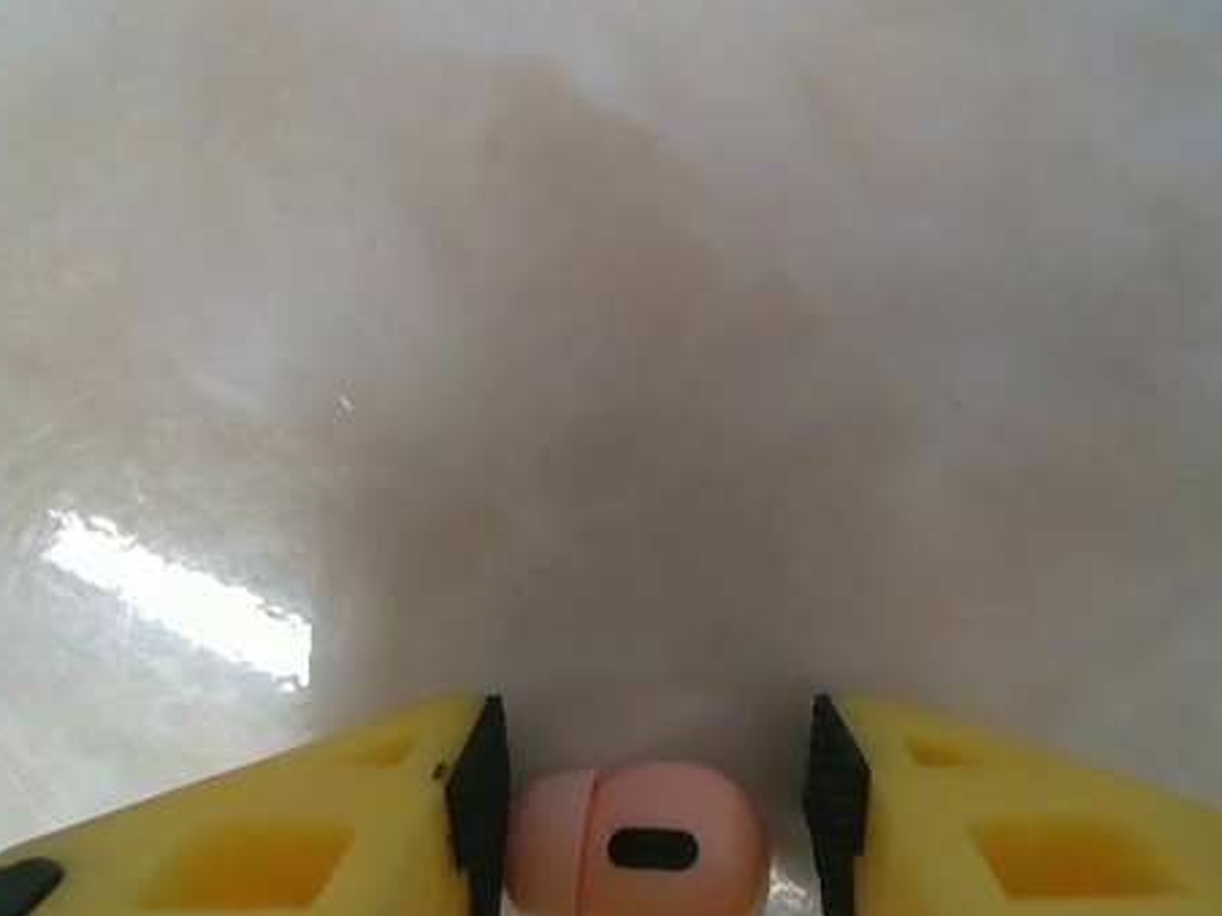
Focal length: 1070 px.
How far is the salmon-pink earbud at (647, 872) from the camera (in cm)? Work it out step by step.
Real size ≈ 2.1 cm
Endpoints: (510, 872), (765, 872)
Size in pixels = 765 - 510 = 255 px
Distance = focal length * real size / size in pixels = 1070 * 2.1 / 255 = 8.8 cm
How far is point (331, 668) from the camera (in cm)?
9.2
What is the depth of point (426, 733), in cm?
8.2
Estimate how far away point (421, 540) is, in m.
0.09
